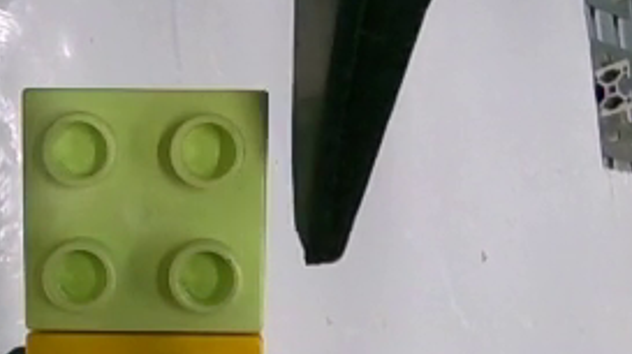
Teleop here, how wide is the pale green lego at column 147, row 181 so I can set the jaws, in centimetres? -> 3.1 cm
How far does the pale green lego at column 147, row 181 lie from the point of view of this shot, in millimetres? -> 118 mm
